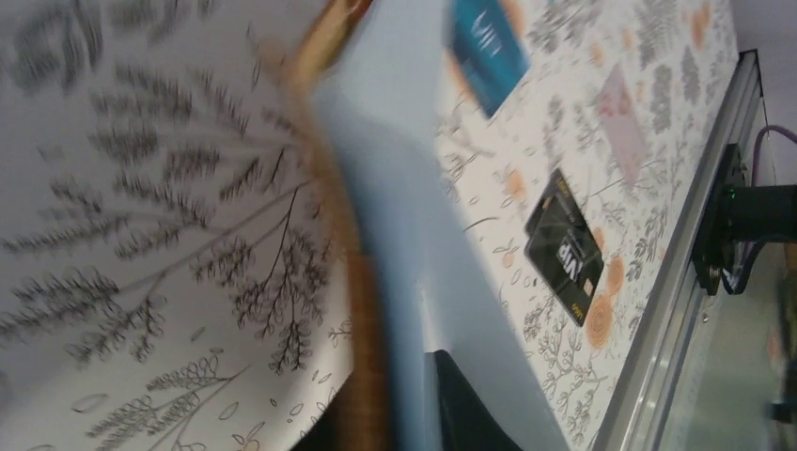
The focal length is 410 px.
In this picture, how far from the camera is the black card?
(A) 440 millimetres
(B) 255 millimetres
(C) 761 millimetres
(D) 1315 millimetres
(B) 255 millimetres
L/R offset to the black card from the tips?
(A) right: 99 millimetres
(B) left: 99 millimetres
(A) right: 99 millimetres
